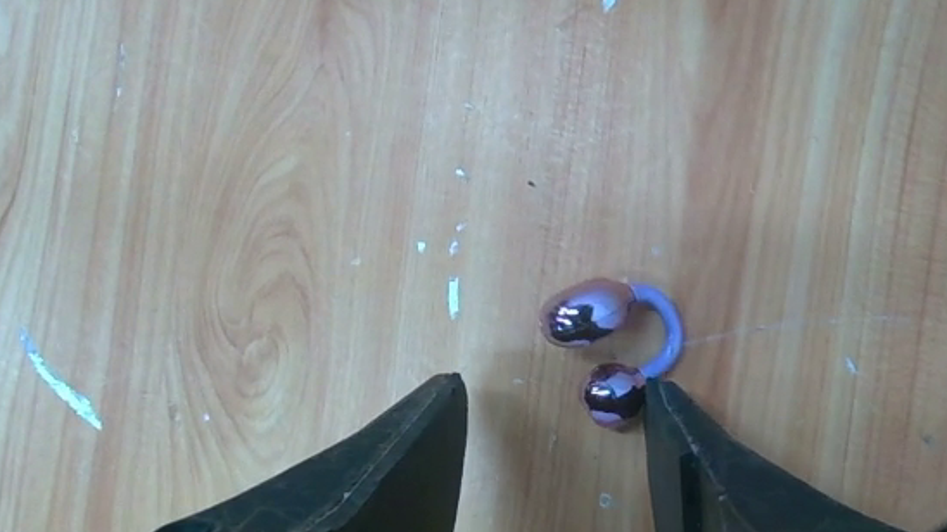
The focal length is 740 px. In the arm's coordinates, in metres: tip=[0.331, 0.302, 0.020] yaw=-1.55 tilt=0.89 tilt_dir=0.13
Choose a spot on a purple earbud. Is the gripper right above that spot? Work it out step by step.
Purple earbud: at (584, 311)
Going straight down, the gripper lands at: (562, 397)
Error right in the picture ~ 0.006 m
Error up in the picture ~ 0.018 m
Picture right, in the arm's axes = (cos(yaw), sin(yaw)) = (cos(-1.55), sin(-1.55)) = (0.021, -1.000)
Picture up, in the arm's axes = (-sin(yaw), cos(yaw)) = (1.000, 0.021)
Move = error right * picture right + error up * picture up = 0.006 * (0.021, -1.000) + 0.018 * (1.000, 0.021) = (0.018, -0.006) m
Goal = tip + move = (0.331, 0.302) + (0.018, -0.006) = (0.349, 0.296) m
Length of the move = sqrt(0.018**2 + (-0.006)**2) = 0.019 m
Lined up (within 0.02 m)? 0.019 < 0.02, so yes
